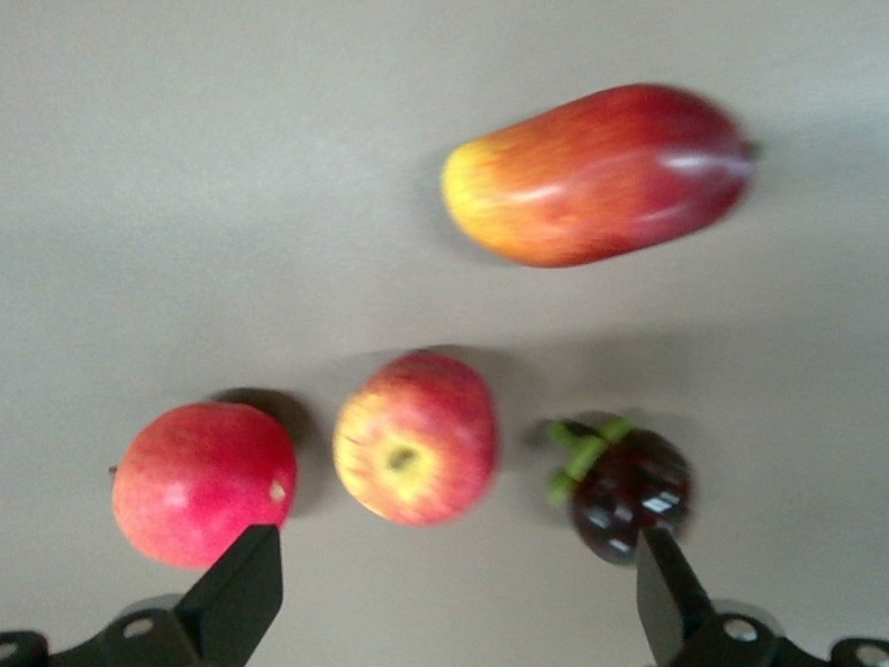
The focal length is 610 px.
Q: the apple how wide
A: 74 millimeters.
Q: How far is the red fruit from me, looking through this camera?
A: 255 millimeters.
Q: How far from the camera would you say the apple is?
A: 245 millimeters.
